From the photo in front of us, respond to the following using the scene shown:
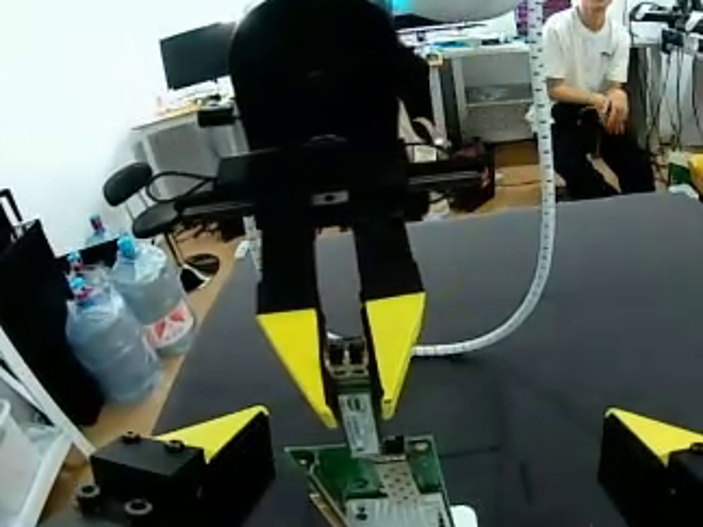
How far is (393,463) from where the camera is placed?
181 millimetres

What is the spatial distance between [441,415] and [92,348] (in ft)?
4.75

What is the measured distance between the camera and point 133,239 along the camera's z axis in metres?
1.76

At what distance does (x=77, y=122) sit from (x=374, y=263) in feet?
7.80

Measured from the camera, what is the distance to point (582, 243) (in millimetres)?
502

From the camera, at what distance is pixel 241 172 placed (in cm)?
19.1

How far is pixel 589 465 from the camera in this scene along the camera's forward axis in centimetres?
28.0

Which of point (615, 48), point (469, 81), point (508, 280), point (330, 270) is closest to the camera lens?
point (508, 280)

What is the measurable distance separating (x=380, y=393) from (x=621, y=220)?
1.692 feet

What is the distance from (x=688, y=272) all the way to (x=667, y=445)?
461 mm

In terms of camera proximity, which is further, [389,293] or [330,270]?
[330,270]

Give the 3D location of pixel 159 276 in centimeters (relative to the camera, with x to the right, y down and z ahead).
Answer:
(-73.3, 5.2, 162.7)

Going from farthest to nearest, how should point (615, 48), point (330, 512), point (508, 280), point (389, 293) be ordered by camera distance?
point (615, 48)
point (508, 280)
point (330, 512)
point (389, 293)

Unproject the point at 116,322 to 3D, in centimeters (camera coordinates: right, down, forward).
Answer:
(-82.7, 20.3, 143.2)

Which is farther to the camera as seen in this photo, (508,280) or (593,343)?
(508,280)

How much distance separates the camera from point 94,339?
1392 millimetres

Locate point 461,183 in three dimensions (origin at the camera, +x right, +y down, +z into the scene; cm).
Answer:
(4.7, -3.5, 19.4)

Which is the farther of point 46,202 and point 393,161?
point 46,202

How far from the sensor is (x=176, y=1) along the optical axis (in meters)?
2.57

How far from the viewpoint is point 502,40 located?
2147 mm

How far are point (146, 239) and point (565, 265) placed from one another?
6.138 ft

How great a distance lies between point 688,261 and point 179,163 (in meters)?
2.96

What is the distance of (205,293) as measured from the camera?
209.5 centimetres
